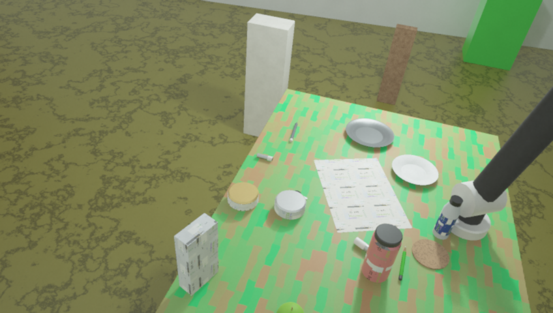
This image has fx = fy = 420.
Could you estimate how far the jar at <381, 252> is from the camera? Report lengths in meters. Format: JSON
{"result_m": 0.934}

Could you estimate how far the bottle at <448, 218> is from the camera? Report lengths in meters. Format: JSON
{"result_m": 1.080}

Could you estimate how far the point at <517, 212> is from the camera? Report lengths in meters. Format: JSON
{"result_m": 2.389}

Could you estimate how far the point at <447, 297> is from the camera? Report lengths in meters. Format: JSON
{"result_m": 0.989}

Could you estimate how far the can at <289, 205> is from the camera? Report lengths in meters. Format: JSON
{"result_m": 1.133}

